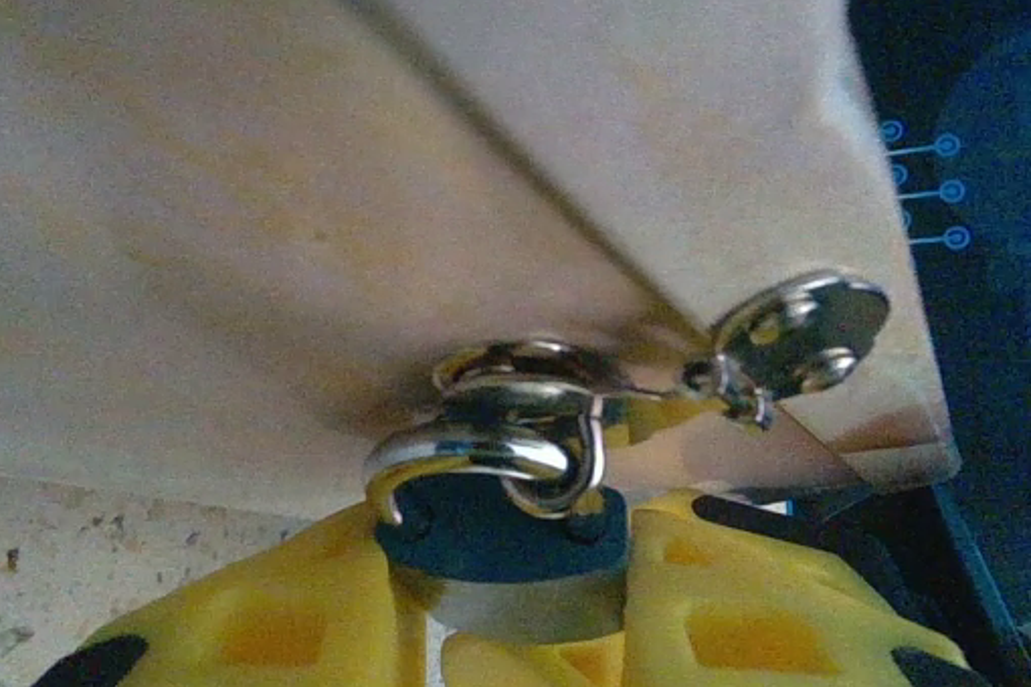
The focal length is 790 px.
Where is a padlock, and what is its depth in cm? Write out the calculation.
Location: (498, 572)
Edges: (383, 548), (624, 570)
Size in the image = √((624 − 383)² + (570 − 548)²) = 242 px
Actual size ≈ 2.4 cm
Depth = focal length × actual size ÷ size in the image = 790 × 2.4 ÷ 242 = 7.8 cm
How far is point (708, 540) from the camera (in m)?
0.081
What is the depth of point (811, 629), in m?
0.067
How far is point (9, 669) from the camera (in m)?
0.119
